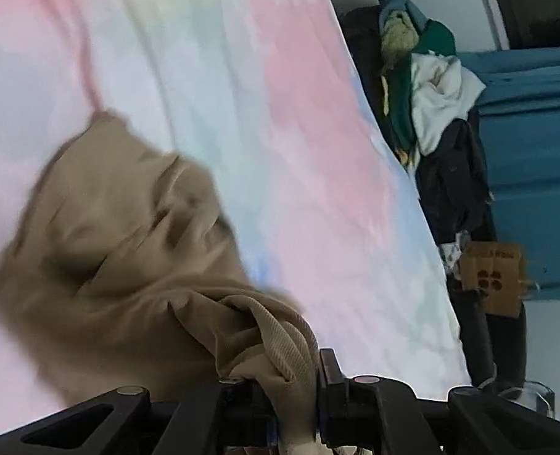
1. Less than 100 centimetres from the camera: is that where the spot at (404,243) is? Write 1 for yes and 0 for no.
1
2. Are the camera and the spot at (469,193) more than 200 centimetres apart? Write 1 for yes and 0 for no.
0
3. is the spot at (327,245) closer than 30 centimetres to the camera
Write 1 for yes and 0 for no.
0
